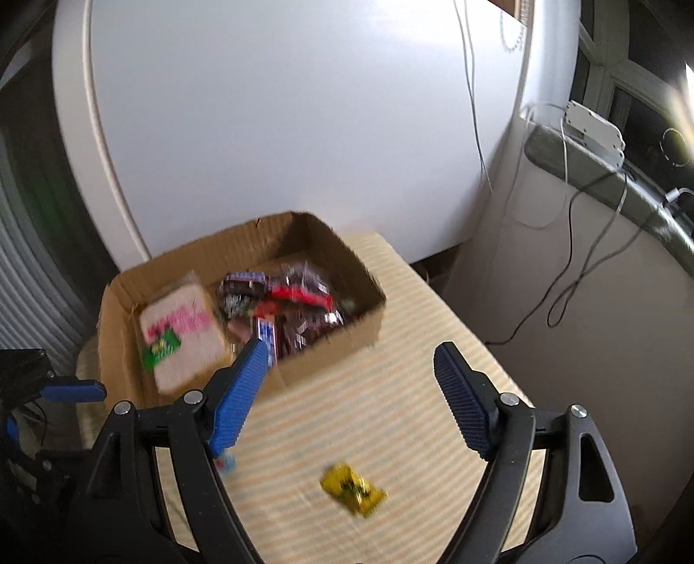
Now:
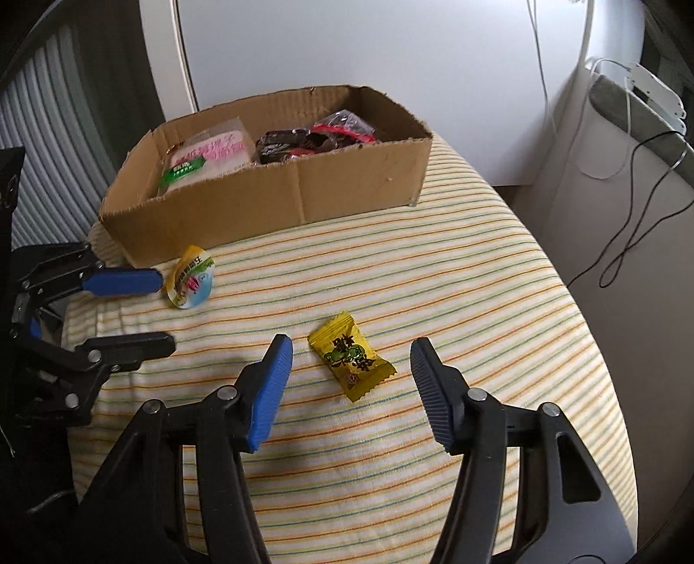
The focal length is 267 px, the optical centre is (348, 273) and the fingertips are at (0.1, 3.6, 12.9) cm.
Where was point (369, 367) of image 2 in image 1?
[369, 496]
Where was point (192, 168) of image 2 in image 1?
[171, 350]
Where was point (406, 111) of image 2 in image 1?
[356, 259]
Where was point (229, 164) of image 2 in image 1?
[205, 343]
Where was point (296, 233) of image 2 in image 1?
[282, 398]
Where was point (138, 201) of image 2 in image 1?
[125, 374]
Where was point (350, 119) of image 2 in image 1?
[306, 278]
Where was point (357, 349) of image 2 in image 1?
[358, 489]
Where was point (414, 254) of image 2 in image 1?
[383, 398]
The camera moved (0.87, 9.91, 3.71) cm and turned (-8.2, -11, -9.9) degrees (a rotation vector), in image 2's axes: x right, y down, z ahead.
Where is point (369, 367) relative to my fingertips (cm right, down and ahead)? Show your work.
Same point in image 1: (369, 496)
Lens distortion: too large to triangulate
Depth ≈ 13.0 cm
Right of the camera ≈ 1.1 cm
Down from the camera ≈ 4.8 cm
From the fingertips = (right, down, depth) − fingertips = (1.1, 4.8, 13.0) − (0.1, 3.6, 12.9) = (1.0, 1.2, 0.1) cm
Between the fingers? maybe
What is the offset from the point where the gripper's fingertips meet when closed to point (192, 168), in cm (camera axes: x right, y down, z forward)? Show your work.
Same point in image 1: (171, 350)
Lens distortion: too large to triangulate
Depth ≈ 18.2 cm
Right of the camera ≈ -12.9 cm
Down from the camera ≈ -8.7 cm
From the fingertips = (right, down, depth) − fingertips = (-12.9, -8.7, 18.2) − (0.1, 3.6, 12.9) = (-13.0, -12.3, 5.3) cm
Between the fingers? no
